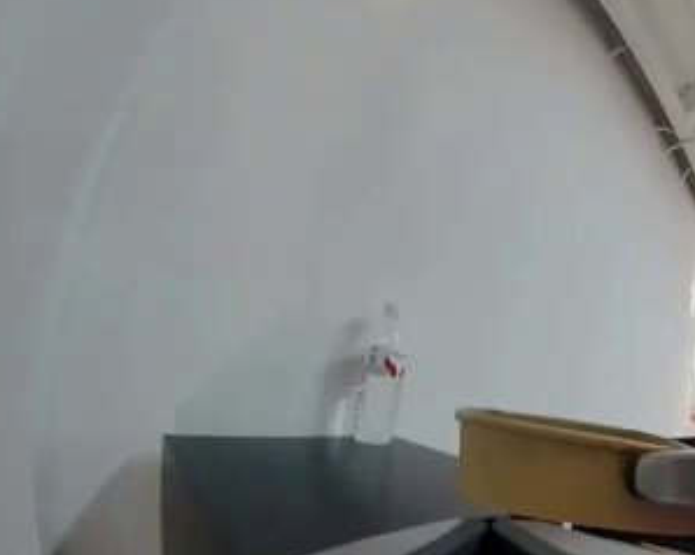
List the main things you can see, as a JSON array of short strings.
["clear plastic bottle", "tan container", "dark tabletop", "pale wall", "gripper"]
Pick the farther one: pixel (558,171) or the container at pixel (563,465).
pixel (558,171)
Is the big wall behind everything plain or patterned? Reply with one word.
Plain
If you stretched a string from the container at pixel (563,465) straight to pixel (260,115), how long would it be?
61 cm
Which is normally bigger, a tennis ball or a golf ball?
A tennis ball
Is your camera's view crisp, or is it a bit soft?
A bit soft and blurry
